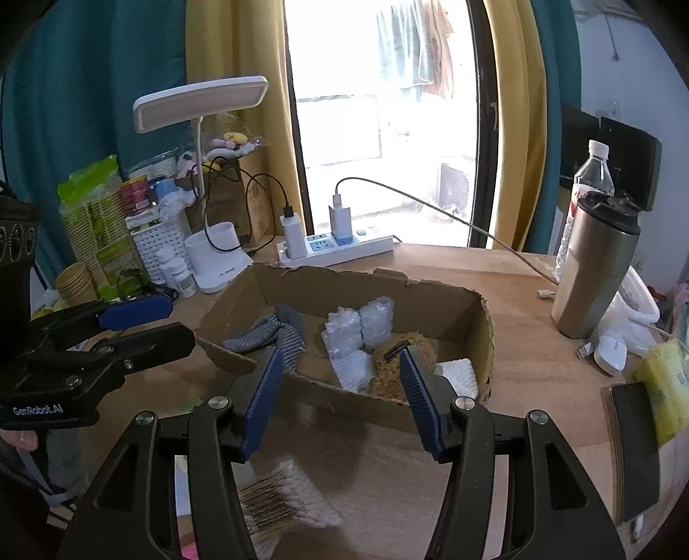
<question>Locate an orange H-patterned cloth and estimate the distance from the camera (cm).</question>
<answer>Can't see any orange H-patterned cloth</answer>
<question>How far is pixel (250,323) to the shallow cardboard box at (465,319) in cm? Leave out the unit.</question>
<answer>24.8</answer>
<question>Give a pixel on the white desk lamp, and its distance along the optical axis in cm.</question>
<answer>(203,101), 20.5 centimetres</answer>
<question>the depth at pixel (194,93) in cm? Leave out the unit.</question>
<answer>18.5</answer>
